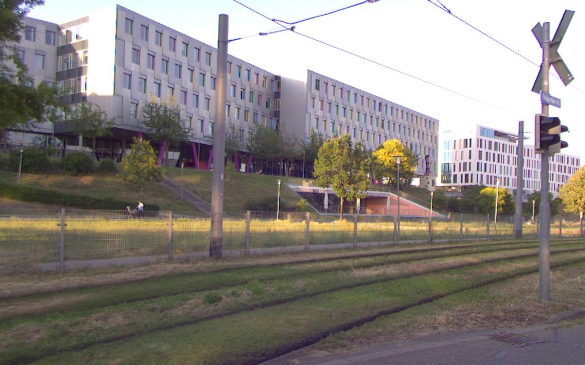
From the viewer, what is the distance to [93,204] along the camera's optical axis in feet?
153

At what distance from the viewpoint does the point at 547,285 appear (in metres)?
8.99

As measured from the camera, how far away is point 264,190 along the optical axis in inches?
2576

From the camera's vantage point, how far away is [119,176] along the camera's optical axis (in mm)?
55273

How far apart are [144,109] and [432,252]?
190 feet

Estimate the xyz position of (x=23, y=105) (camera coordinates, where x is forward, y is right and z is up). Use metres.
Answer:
(13.24, -7.39, 2.02)

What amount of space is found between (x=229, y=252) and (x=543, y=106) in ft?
27.1

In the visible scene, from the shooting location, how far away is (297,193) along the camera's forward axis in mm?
69062

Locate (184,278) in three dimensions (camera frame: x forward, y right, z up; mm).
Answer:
(8746, -1983, -1695)

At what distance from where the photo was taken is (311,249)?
1500 cm

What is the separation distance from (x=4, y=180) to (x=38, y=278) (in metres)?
41.3

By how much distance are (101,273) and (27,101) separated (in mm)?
7286

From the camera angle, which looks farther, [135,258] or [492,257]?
[492,257]

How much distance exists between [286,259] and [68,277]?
5.09 meters

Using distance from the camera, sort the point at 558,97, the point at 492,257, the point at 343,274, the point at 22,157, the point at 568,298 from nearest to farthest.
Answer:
the point at 568,298
the point at 558,97
the point at 343,274
the point at 492,257
the point at 22,157

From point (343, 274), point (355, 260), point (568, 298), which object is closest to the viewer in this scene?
point (568, 298)

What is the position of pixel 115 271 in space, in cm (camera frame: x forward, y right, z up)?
(918, -341, -165)

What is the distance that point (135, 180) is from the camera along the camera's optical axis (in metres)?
53.0

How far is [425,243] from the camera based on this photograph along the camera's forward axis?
18113 millimetres

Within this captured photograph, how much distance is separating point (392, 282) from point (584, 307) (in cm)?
304

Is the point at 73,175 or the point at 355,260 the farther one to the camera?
the point at 73,175

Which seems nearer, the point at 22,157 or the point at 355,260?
the point at 355,260

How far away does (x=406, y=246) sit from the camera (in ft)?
54.8
